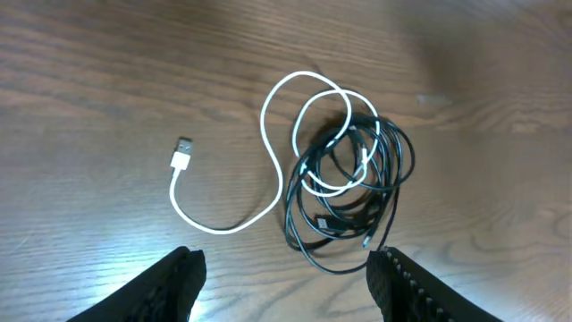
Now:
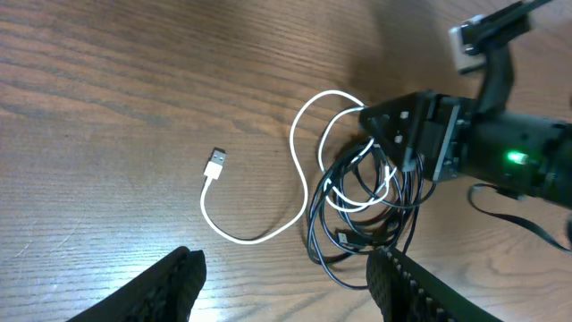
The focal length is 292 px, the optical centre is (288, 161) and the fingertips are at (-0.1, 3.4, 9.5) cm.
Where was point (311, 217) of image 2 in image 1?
[287, 204]
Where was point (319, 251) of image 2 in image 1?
[299, 238]
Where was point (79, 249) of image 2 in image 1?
[40, 251]
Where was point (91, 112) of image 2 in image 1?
[43, 105]
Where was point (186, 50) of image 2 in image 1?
[145, 36]
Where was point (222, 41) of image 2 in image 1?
[183, 25]
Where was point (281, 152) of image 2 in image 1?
[253, 139]
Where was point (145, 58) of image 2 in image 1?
[99, 46]
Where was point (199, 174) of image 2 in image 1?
[167, 166]
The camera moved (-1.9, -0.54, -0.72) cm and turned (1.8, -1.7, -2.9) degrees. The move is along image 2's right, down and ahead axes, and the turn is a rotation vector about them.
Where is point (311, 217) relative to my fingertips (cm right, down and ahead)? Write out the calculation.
Same point in image 1: (287, 204)
Lens distortion: small
Without the rotation = (287, 204) rotated by (-1.8, 1.7, 2.9) degrees = (293, 214)
Shift in x = 293 - 311 = -18 px
Pixels from centre = 293 - 288 = 5 px
Depth = (focal length × move right - pixels from centre × move ahead) / shift = (292 × (-1.9) - 5 × (-0.72)) / (-18) = (-554.8 - (-3.6)) / (-18) = -551.2 / (-18) = 30.6 cm
Right of the camera = (x - centre x) × depth / focal length = (311 - 288) × 30.6 / 292 = 2.4 cm
Down from the camera = (y - centre y) × depth / focal length = (217 - 161) × 30.6 / 292 = 5.9 cm
From the fingertips = (right, down, depth) - fingertips = (2.4, 5.9, 30.6) - (-0.1, 3.4, 9.5) = (2.5, 2.5, 21.1) cm
Between the fingers? no
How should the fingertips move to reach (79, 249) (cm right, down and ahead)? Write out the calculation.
Same point in image 1: (40, 251)
Lens distortion: small
Without the rotation = (40, 251) rotated by (-1.8, 1.7, 2.9) degrees = (48, 246)
Shift in x = 48 - 79 = -31 px
Pixels from centre = 48 - 288 = -240 px
Depth = (focal length × move right - pixels from centre × move ahead) / shift = (292 × (-1.9) - (-240) × (-0.72)) / (-31) = (-554.8 - 172.8) / (-31) = -727.6 / (-31) = 23.5 cm
Right of the camera ≈ -17.1 cm
Down from the camera ≈ 7.2 cm
From the fingertips = (right, down, depth) - fingertips = (-17.1, 7.2, 23.5) - (-0.1, 3.4, 9.5) = (-17.0, 3.8, 14.0) cm
Between the fingers? no
